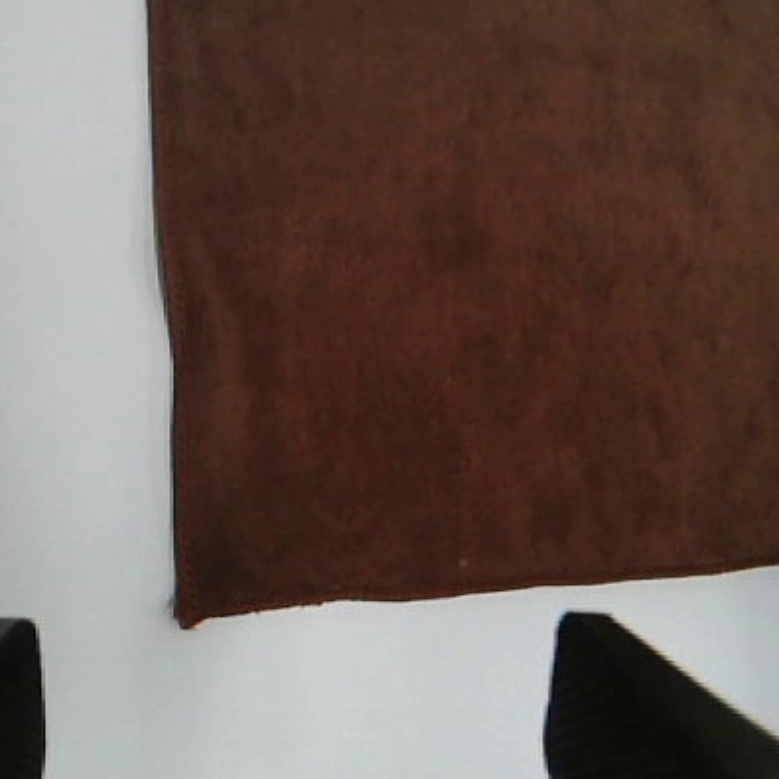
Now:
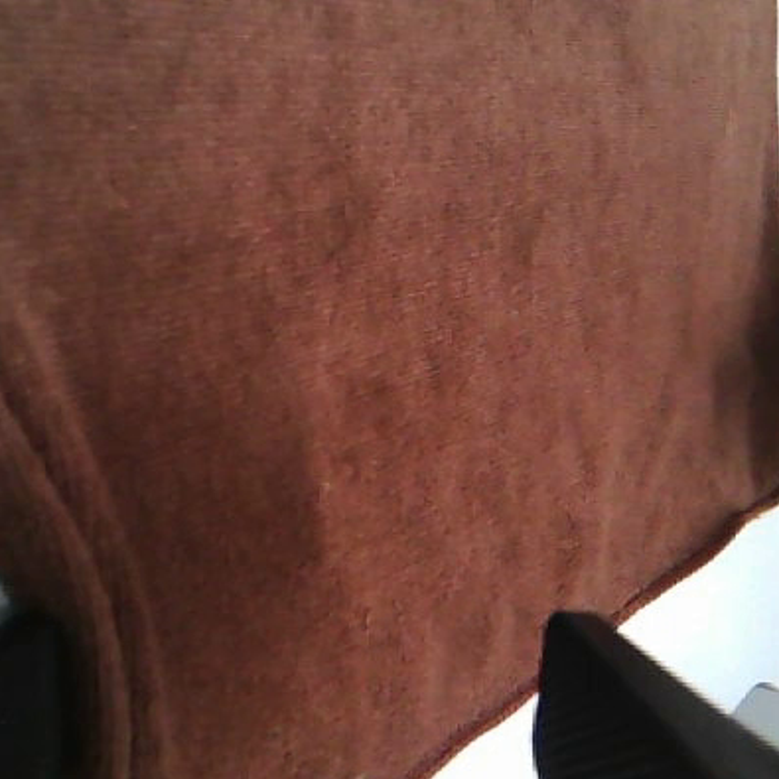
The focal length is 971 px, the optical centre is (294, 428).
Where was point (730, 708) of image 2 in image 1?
out of view
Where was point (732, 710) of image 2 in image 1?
out of view
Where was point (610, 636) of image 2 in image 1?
on the gripper
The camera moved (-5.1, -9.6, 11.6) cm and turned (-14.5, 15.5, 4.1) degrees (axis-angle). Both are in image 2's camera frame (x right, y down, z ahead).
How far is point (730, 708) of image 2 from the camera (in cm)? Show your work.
Match in image 1: out of view, so can't triangulate
Depth by eye ~ 31.0 cm
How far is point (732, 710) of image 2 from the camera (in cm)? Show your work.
Match in image 1: out of view, so can't triangulate
Depth by eye ~ 31.2 cm
